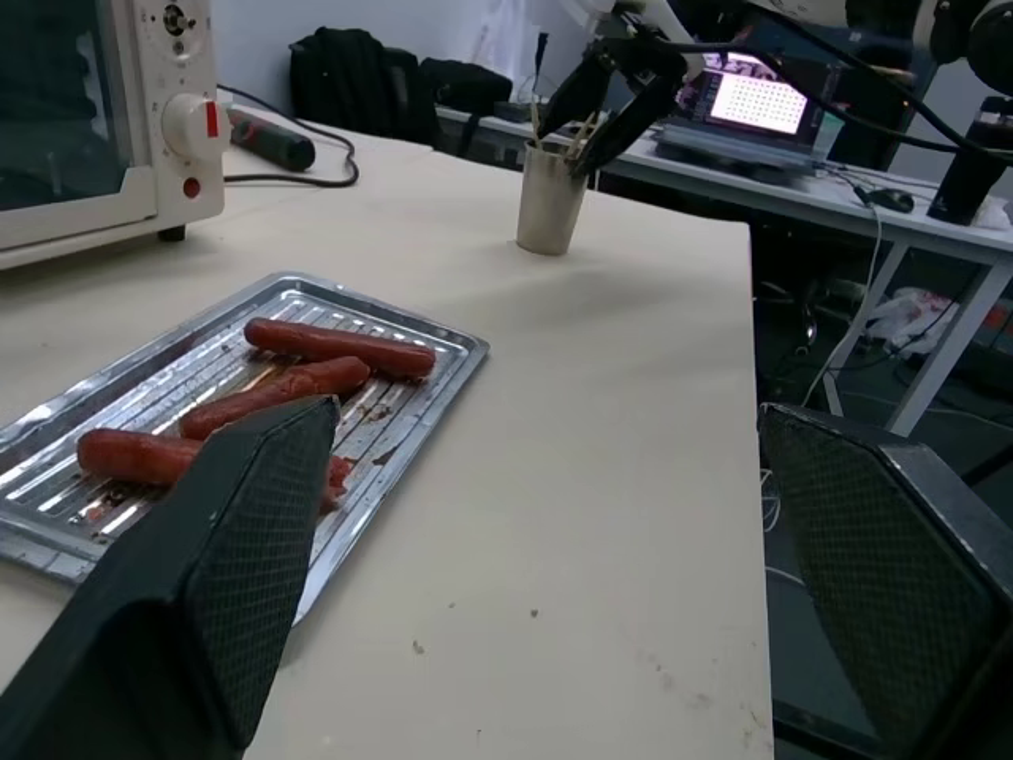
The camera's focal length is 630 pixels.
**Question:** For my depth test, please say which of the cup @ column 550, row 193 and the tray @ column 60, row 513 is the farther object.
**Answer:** My answer is the cup.

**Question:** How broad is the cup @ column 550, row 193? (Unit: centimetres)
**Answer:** It measures about 5.1 cm.

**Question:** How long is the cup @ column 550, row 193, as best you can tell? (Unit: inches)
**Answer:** 3.5 in end to end.

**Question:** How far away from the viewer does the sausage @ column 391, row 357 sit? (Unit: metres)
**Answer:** 0.312 m.

